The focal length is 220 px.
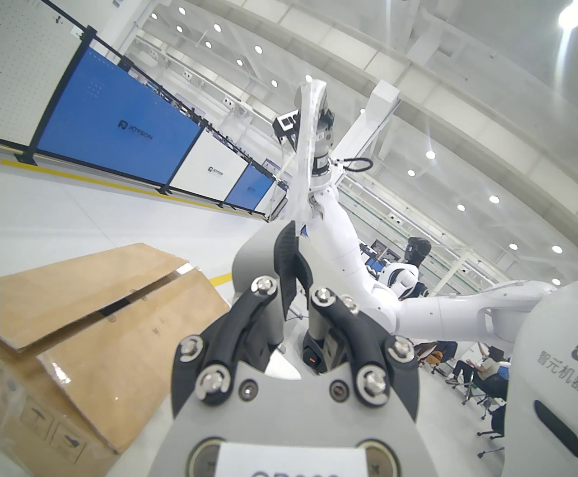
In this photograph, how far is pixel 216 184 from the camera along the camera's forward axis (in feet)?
12.386

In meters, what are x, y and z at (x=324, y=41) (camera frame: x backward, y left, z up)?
(-5.088, -0.724, 4.860)

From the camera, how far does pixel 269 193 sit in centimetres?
554.3

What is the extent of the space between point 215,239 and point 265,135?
5.008 metres

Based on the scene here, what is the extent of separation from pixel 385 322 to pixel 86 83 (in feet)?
8.656

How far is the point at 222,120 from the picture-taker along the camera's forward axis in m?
6.440

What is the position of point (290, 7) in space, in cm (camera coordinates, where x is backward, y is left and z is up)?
(-503.6, 12.8, 581.9)

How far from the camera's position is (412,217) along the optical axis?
7355 millimetres

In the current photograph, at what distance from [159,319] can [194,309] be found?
76mm

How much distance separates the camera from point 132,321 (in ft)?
0.880

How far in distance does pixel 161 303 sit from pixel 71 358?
14.0 cm

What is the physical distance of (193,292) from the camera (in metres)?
0.406

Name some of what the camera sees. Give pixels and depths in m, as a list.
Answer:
- brown cardboard box [90,306]: 0.243 m

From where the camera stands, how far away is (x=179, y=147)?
106.21 inches

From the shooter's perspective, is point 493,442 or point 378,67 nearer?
point 493,442

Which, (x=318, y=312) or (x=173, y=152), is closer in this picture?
(x=318, y=312)

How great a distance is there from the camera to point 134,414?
204 millimetres

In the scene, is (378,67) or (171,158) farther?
(378,67)
